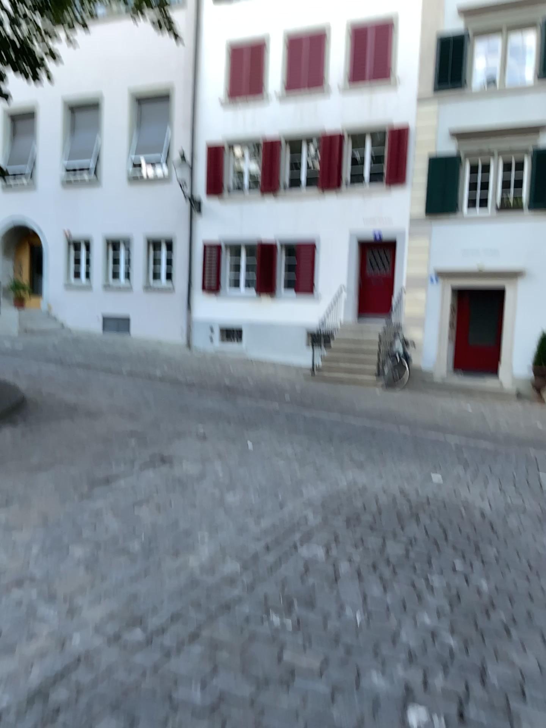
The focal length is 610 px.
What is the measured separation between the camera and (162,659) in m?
2.31

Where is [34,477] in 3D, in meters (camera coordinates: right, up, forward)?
(-1.73, -0.88, 4.40)

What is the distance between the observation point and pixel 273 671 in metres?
2.32

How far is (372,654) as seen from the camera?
254 centimetres

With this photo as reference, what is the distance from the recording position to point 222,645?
2465 mm

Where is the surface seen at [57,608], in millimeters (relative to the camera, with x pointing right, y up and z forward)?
(-934, -1097, 2633)

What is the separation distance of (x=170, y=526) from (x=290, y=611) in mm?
1216

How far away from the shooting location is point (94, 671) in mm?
2203

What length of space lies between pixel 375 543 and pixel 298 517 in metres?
0.60

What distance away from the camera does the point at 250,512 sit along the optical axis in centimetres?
428

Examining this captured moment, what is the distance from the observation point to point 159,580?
302 cm

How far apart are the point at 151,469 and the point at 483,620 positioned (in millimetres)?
2867

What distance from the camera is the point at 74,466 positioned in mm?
4766

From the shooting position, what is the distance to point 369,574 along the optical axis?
11.1ft

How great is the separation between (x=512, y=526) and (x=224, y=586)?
2553mm

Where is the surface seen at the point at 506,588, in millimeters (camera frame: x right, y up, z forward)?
(1304, -1295, 3375)
